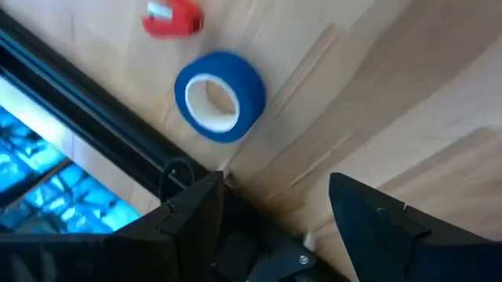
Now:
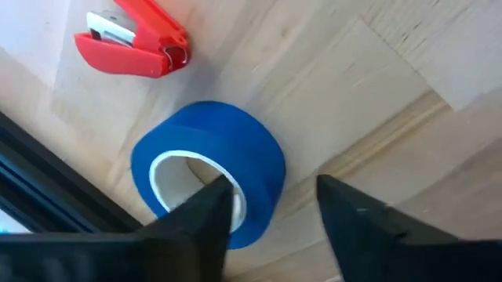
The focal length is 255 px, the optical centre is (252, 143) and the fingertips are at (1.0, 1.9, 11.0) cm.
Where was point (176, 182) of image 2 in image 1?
[200, 101]
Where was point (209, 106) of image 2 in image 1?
[215, 53]
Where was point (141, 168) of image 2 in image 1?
[180, 90]
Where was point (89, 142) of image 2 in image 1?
[147, 91]
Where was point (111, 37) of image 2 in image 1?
[160, 17]
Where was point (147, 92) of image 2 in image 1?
[181, 52]
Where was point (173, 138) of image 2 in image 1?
[198, 69]
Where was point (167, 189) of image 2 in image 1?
[196, 105]
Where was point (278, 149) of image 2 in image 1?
[257, 78]
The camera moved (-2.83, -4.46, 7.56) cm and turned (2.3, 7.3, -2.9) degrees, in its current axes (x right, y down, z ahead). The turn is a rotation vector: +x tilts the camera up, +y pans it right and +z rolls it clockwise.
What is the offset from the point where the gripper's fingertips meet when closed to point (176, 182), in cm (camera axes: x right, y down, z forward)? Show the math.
Same point in image 1: (200, 101)
Lens distortion: small
Without the rotation = (200, 101) rotated by (-2.3, -7.3, 2.9) degrees = (168, 107)
Disparity in y = 107 - 182 = -75 px
Pixels from centre = 107 - 143 = -36 px
Depth = (focal length * move down - pixels from centre * move ahead) / disparity = (255 * (-4.46) - (-36) * 7.56) / (-75) = (-1137.3 - (-272.16)) / (-75) = -865.14 / (-75) = 11.5 cm
Right of the camera = (x - centre x) * depth / focal length = (176 - 252) * 11.5 / 255 = -3.4 cm
Down from the camera = (y - centre y) * depth / focal length = (182 - 143) * 11.5 / 255 = 1.8 cm
From the fingertips = (right, down, depth) - fingertips = (-3.4, 1.8, 11.5) - (1.0, 1.9, 11.0) = (-4.4, -0.1, 0.5) cm
If I closed now, would that point be between the fingertips? maybe
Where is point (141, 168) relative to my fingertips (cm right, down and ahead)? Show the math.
Same point in image 1: (180, 90)
Lens distortion: small
Without the rotation = (180, 90) rotated by (-2.3, -7.3, 2.9) degrees = (147, 94)
Disparity in y = 94 - 168 = -74 px
Pixels from centre = 94 - 143 = -49 px
Depth = (focal length * move down - pixels from centre * move ahead) / disparity = (255 * (-4.46) - (-49) * 7.56) / (-74) = (-1137.3 - (-370.44)) / (-74) = -766.86 / (-74) = 10.4 cm
Right of the camera = (x - centre x) * depth / focal length = (141 - 252) * 10.4 / 255 = -4.5 cm
Down from the camera = (y - centre y) * depth / focal length = (168 - 143) * 10.4 / 255 = 1.0 cm
From the fingertips = (right, down, depth) - fingertips = (-4.5, 1.0, 10.4) - (1.0, 1.9, 11.0) = (-5.5, -0.9, -0.6) cm
If I closed now, would that point be between the fingertips? no
